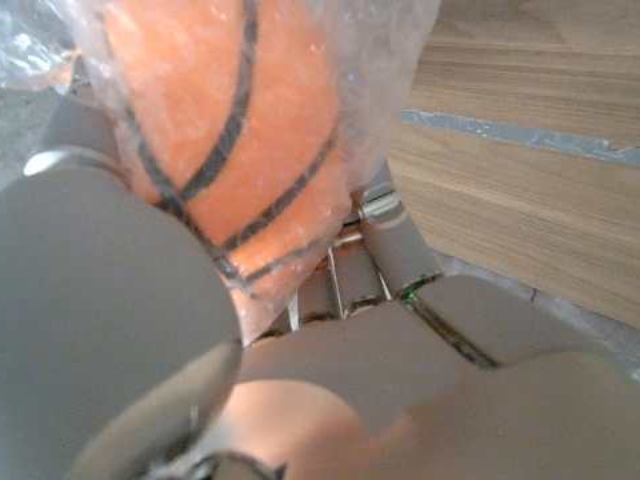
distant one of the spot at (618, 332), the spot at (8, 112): spot at (8, 112)
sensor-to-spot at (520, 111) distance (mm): 279
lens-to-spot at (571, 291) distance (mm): 448
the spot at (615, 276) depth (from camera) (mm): 387
